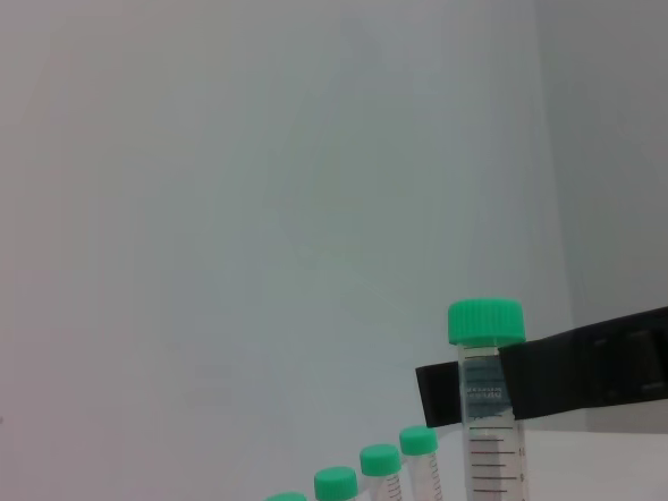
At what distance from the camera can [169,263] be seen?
1.617ft

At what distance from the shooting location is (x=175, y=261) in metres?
0.50

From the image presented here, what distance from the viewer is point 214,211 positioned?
530 millimetres

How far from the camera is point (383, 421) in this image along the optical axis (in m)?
0.68

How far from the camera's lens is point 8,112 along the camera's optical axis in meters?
0.41

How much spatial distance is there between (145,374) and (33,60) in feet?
0.70

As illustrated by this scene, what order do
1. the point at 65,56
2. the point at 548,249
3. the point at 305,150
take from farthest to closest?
the point at 548,249
the point at 305,150
the point at 65,56

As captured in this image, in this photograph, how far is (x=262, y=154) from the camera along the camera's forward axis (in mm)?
578

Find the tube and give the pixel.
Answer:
(487,323)

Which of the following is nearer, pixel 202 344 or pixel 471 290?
pixel 202 344

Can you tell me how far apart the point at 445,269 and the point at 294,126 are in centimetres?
27.6

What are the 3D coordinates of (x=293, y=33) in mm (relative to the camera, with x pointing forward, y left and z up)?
(623, 37, 195)

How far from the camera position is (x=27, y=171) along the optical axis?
1.376ft

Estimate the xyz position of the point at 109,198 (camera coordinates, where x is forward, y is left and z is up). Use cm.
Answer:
(46.1, 14.9, 3.4)

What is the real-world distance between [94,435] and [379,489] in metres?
0.19

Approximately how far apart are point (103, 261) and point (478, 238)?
20.67 inches

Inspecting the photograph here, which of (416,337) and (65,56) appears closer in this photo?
(65,56)

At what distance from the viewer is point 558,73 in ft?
3.35
